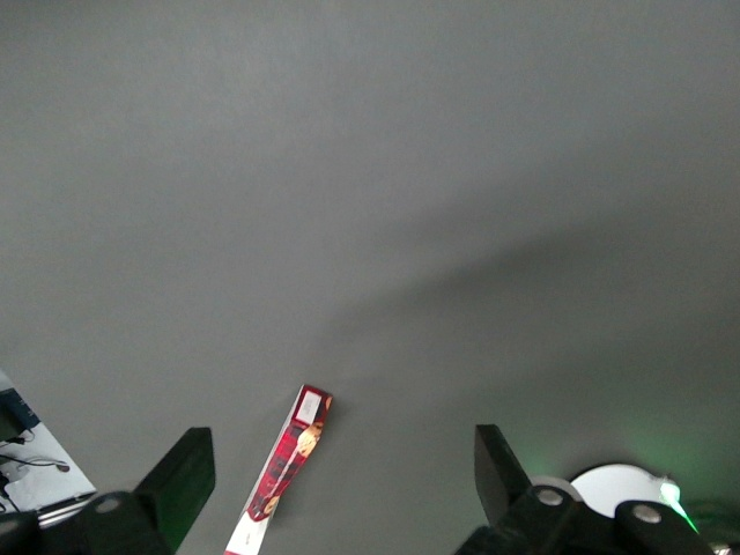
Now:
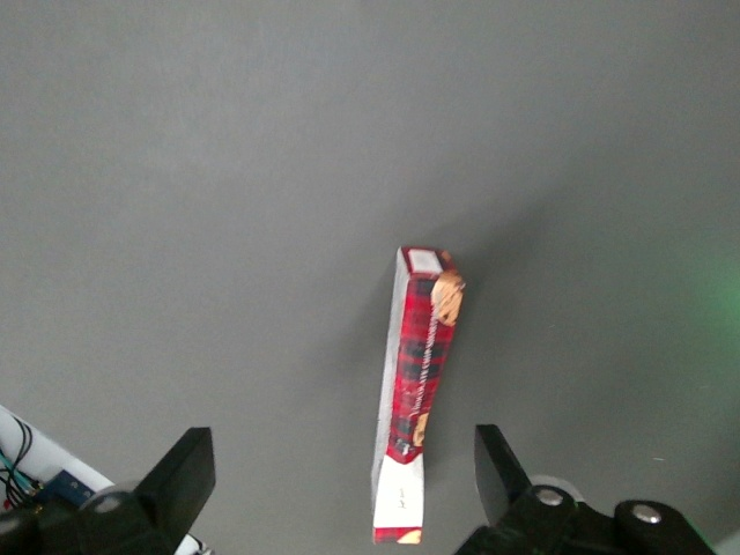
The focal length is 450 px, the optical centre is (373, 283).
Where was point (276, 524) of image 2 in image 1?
hidden
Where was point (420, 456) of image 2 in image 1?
[266, 518]
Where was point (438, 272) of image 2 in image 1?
[310, 422]
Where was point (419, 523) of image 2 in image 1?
[255, 553]
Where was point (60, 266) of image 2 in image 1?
[86, 324]
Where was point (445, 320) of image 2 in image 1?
[302, 453]
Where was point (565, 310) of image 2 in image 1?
[400, 454]
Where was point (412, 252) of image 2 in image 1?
[307, 393]
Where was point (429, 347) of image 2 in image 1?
[288, 464]
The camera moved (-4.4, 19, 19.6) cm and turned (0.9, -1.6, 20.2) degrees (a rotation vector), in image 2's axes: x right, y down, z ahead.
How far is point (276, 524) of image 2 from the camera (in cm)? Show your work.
In image 1: hidden, so can't triangulate
Depth ~ 46.7 cm
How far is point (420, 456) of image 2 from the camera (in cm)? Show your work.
In image 1: (266, 518)
Lens distortion: small
With the camera's turn undone = (266, 518) rotated by (-0.9, 1.6, -20.2) degrees = (367, 547)
Shift in y = 547 - 456 = 91 px
Pixels from centre = 547 - 283 = 264 px
Depth = (focal length * move down - pixels from centre * move ahead) / shift = (450 * 19 - 264 * 19.6) / 91 = (8550 - 5174.4) / 91 = 3375.6 / 91 = 37.1 cm
